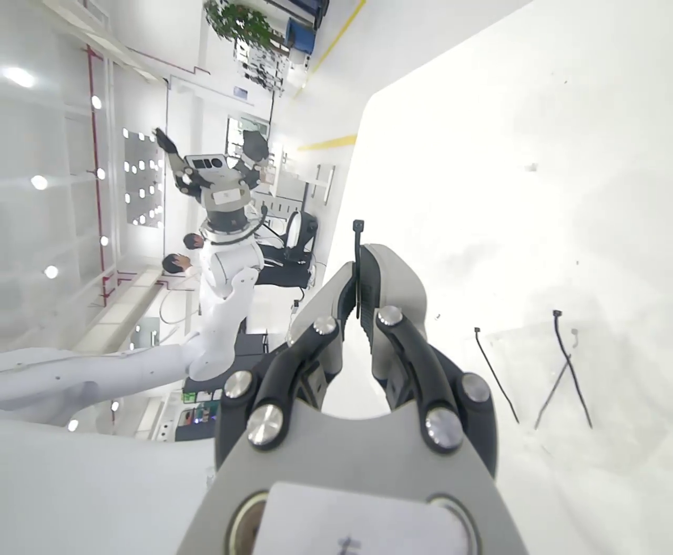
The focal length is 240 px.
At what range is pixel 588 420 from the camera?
0.182 meters

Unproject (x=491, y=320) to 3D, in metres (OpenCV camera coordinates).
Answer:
(0.150, 0.068, 0.259)

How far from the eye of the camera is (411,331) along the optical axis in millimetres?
79

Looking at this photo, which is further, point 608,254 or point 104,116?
point 104,116

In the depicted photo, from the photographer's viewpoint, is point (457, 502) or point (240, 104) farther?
point (240, 104)

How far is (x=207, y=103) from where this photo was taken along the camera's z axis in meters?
5.697

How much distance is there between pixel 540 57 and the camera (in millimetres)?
245

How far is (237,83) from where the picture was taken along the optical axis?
5.622 meters

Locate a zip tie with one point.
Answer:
(357, 239)

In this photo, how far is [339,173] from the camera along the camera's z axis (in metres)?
2.685

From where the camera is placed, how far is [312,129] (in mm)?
3844

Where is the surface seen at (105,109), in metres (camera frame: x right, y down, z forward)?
(-5.624, -3.366, 5.241)

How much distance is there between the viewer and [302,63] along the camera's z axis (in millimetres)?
4653

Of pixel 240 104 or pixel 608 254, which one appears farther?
pixel 240 104

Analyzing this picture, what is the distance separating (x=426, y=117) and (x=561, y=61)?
19.5 centimetres

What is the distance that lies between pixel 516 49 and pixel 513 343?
12.97 inches

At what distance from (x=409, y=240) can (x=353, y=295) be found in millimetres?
304
